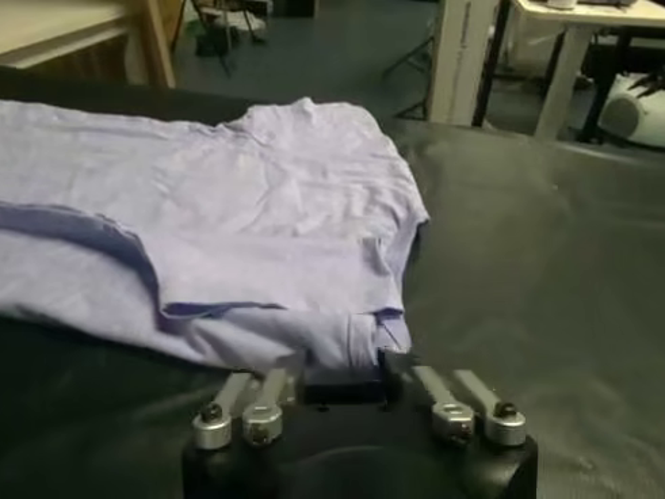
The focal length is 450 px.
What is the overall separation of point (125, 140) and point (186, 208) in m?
0.16

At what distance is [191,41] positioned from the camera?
3.83m

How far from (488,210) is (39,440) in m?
0.36

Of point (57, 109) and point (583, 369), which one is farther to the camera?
point (57, 109)

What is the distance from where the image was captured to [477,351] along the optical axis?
0.902 feet

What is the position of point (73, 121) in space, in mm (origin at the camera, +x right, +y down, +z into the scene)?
(-306, -151, 519)

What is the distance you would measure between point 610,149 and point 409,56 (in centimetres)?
315.8

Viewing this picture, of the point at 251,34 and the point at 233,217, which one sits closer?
the point at 233,217

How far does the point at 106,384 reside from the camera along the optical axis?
0.805ft

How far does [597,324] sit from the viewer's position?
29.6cm

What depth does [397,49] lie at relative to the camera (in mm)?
3784

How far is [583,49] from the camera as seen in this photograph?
1202 mm

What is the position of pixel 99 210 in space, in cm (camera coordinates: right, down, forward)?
(-19.8, -3.3, 37.4)

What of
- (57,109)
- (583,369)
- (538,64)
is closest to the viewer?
(583,369)

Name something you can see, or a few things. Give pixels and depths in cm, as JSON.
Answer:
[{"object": "shirt", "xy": [184, 231], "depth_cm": 34.1}]

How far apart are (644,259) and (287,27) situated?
4518 mm

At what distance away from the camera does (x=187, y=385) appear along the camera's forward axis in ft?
0.81

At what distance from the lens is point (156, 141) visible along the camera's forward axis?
480 mm
